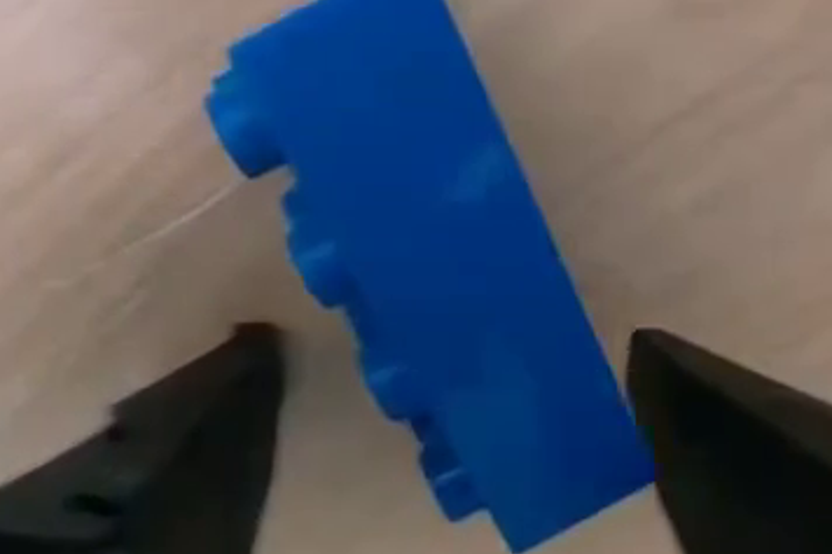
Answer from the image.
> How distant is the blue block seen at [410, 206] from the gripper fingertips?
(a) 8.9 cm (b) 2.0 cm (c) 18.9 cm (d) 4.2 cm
d
